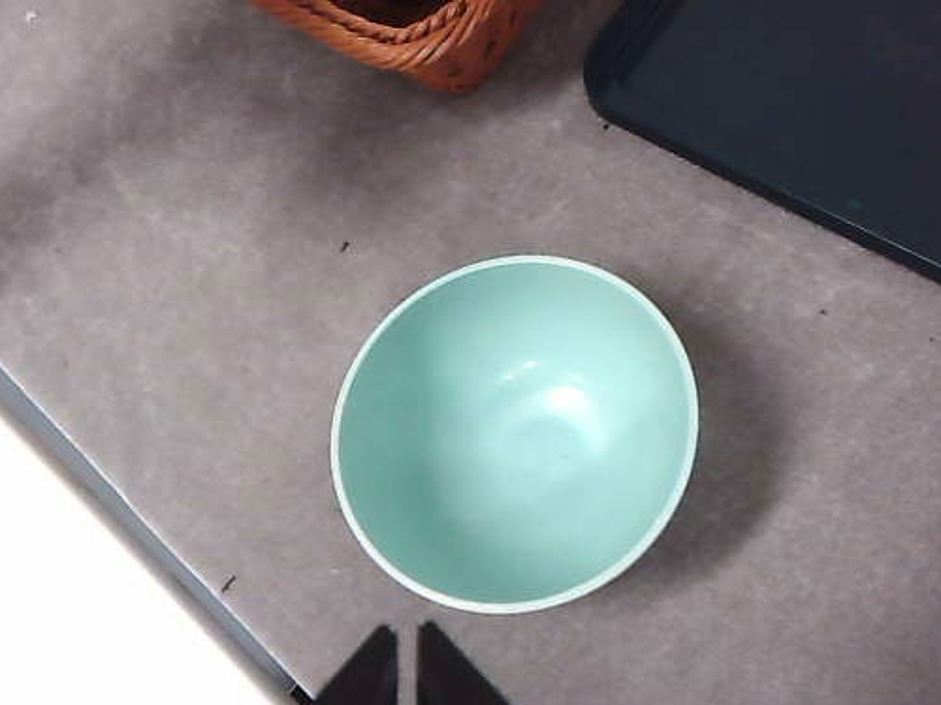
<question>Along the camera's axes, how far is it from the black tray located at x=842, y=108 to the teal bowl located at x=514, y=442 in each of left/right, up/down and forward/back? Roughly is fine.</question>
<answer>Left 5 in / down 5 in / forward 0 in.</answer>
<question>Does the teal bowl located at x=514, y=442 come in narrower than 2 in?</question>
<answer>Nope.</answer>
